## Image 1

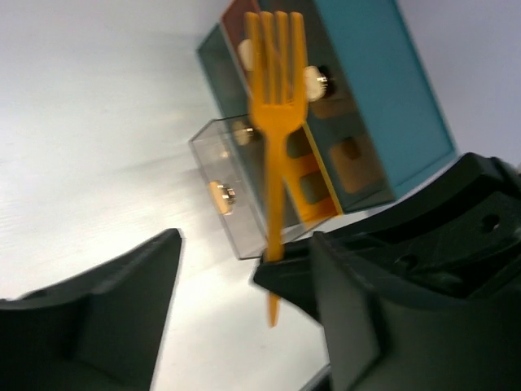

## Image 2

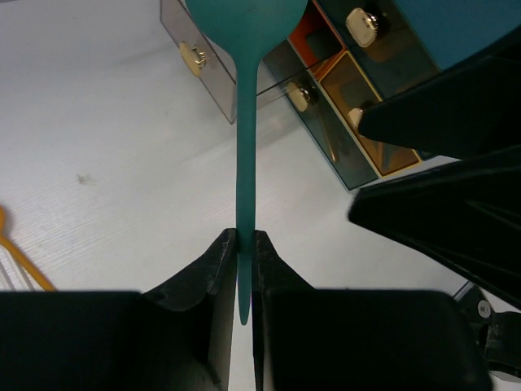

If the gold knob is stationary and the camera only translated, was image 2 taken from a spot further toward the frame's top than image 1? No
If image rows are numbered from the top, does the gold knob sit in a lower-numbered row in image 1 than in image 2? No
